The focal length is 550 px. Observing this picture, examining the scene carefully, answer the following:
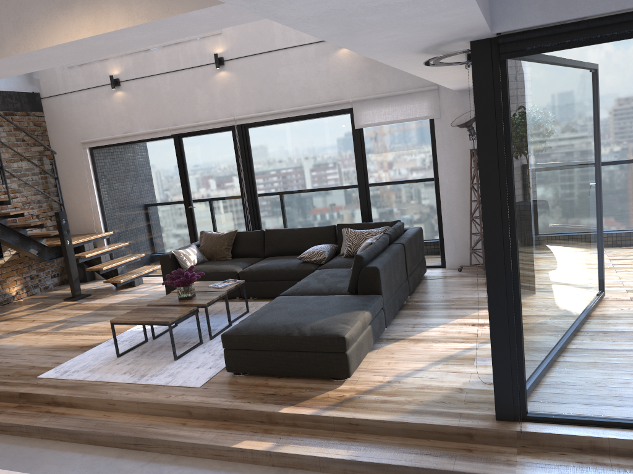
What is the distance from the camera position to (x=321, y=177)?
707 cm

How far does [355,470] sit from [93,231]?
6.78m

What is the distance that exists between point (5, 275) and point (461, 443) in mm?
6946

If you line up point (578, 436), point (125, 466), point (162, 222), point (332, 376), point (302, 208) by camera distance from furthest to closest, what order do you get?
point (162, 222), point (302, 208), point (332, 376), point (125, 466), point (578, 436)

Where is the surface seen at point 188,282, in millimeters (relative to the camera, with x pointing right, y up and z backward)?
(-1209, -350, -5190)

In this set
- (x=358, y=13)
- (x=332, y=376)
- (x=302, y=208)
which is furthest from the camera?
(x=302, y=208)

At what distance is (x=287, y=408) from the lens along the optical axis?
353cm

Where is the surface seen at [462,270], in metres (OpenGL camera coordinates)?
(1.72, -0.30, -6.46)

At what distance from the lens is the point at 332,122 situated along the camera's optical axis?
6.86 m

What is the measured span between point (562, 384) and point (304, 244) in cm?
406

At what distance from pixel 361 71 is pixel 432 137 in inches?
45.5

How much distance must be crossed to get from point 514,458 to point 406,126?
445 centimetres

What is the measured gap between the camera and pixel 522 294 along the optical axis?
115 inches

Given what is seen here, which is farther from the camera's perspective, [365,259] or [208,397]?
[365,259]

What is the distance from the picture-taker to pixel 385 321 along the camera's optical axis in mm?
4703

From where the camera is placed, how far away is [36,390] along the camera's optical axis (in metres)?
4.37

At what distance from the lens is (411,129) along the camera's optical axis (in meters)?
6.53

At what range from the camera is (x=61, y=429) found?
3.87m

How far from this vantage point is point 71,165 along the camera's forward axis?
842cm

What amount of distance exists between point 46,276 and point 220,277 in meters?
3.55

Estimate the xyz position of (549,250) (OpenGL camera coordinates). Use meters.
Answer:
(1.21, -0.03, -2.83)

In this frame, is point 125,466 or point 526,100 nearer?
point 526,100

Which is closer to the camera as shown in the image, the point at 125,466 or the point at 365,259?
the point at 125,466
